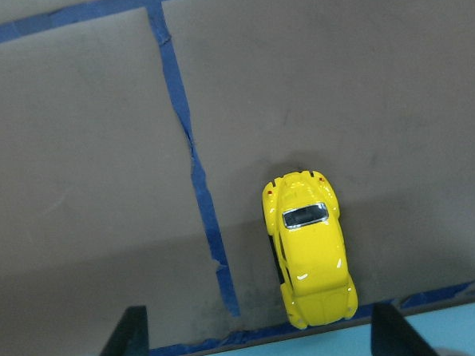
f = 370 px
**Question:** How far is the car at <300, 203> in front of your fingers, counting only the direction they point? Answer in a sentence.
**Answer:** Measured along the approach axis, the fingertips are short of the car at <300, 203> by 66 mm.

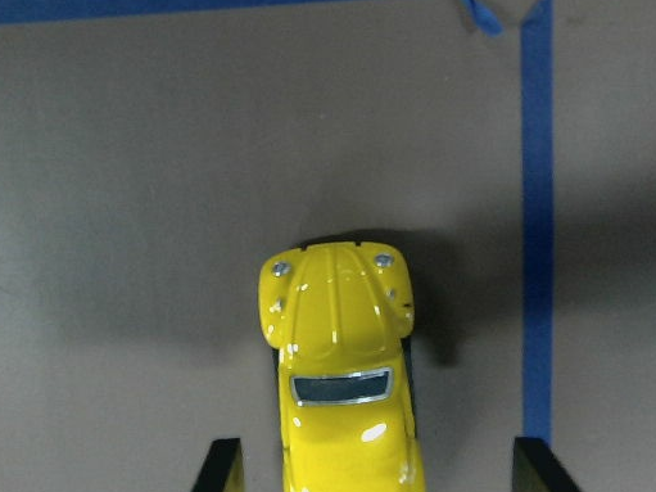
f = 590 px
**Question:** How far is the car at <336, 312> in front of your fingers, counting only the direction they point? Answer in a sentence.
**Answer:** Measured along the approach axis, the fingertips are short of the car at <336, 312> by 23 mm.

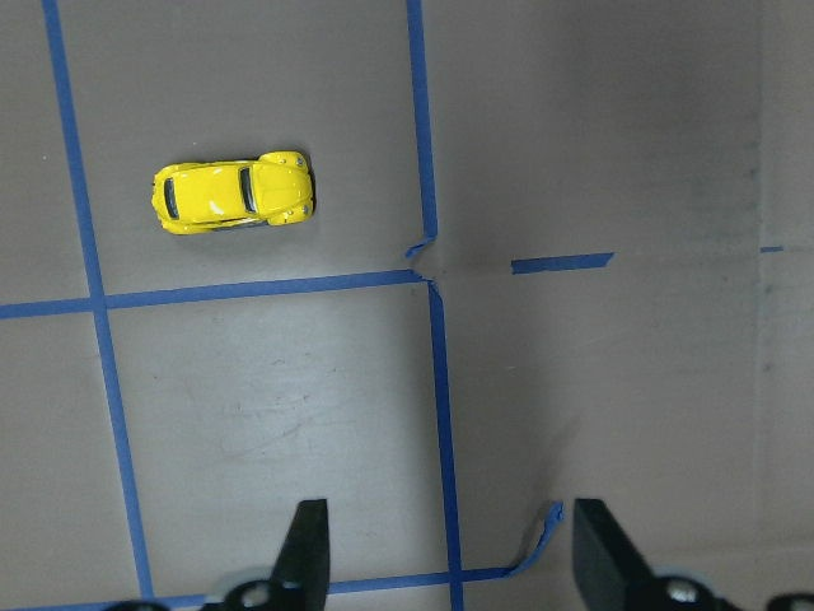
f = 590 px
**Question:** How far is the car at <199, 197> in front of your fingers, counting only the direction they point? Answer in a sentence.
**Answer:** Measured along the approach axis, the fingertips are short of the car at <199, 197> by 231 mm.

